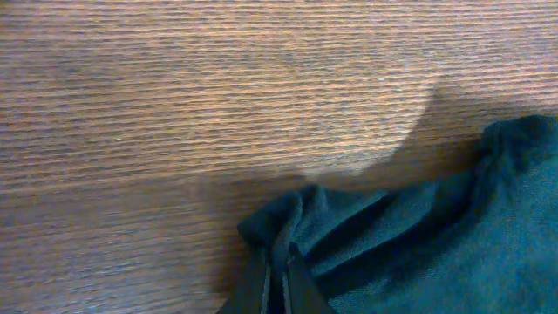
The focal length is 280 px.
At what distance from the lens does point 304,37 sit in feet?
0.355

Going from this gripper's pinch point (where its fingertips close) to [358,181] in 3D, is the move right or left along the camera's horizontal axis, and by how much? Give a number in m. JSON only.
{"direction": "right", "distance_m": 0.031}

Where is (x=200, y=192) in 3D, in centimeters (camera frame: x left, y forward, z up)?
(2.8, 10.1, -1.2)

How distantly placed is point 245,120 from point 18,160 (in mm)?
76

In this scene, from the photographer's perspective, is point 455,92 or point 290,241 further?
point 455,92

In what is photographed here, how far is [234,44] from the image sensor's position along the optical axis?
0.343 ft

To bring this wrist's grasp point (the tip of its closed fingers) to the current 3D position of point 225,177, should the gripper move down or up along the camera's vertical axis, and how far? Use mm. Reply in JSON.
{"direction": "up", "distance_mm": 26}

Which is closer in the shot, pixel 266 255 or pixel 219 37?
pixel 266 255

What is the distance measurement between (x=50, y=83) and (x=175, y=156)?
0.160 feet

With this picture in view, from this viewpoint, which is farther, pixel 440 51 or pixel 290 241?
pixel 440 51

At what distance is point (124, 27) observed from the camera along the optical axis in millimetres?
99

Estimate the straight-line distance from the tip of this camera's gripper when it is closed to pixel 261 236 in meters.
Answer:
0.009

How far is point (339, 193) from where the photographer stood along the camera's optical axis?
10.5 centimetres

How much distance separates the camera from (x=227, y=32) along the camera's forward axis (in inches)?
4.11

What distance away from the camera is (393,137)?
0.112 meters

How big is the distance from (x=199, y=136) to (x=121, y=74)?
0.114 feet

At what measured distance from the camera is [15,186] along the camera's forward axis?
0.093m

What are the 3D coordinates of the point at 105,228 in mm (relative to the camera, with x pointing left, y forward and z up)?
(59, 96, -24)

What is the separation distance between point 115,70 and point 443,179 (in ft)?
0.423

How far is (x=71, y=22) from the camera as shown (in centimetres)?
9.7

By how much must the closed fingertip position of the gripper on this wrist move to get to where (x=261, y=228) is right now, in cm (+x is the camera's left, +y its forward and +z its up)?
(0.6, 0.4, 0.9)

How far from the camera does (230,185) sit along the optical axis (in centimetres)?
10.2

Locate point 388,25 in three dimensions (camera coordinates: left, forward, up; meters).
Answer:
(-0.044, 0.113, 0.053)

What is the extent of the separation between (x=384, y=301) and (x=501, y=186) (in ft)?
0.197
